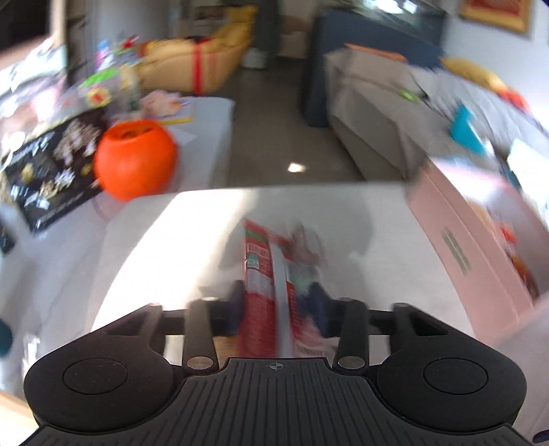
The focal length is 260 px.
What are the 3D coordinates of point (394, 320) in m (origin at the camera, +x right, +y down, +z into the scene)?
(0.041, 0.033, 0.079)

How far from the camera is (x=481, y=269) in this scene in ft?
0.568

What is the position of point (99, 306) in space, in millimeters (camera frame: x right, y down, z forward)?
(-142, 64, 161)

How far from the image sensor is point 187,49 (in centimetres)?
116.9

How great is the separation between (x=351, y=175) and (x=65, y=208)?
1351mm

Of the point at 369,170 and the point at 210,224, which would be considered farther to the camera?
the point at 369,170

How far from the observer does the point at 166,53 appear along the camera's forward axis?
1.146 m

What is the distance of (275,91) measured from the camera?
7.999ft

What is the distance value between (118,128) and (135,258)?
30.7 cm

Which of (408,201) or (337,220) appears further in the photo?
(408,201)

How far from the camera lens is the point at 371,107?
3.542 feet

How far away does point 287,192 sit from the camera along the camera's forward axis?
0.285 meters

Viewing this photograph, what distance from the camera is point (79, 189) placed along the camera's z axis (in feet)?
1.254

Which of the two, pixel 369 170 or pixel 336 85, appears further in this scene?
pixel 336 85

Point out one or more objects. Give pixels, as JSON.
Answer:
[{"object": "gripped red snack packet", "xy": [264, 274]}]

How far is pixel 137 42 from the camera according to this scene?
257.5cm

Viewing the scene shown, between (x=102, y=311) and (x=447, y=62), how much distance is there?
1872 mm

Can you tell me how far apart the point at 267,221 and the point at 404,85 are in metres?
1.610
